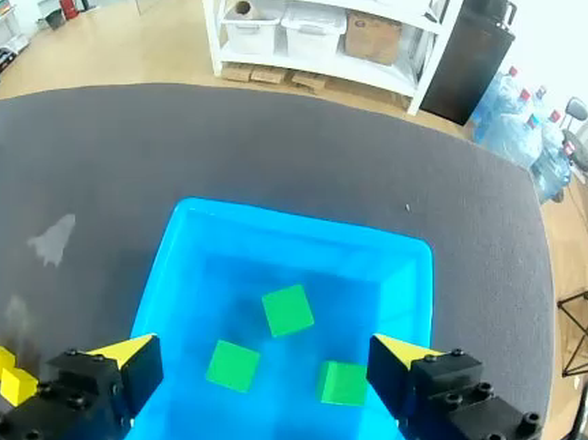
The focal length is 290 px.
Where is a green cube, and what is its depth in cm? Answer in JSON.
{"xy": [288, 312], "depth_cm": 18.6}
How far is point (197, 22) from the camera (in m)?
1.713
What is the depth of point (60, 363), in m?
0.059
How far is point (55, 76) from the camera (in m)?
1.556
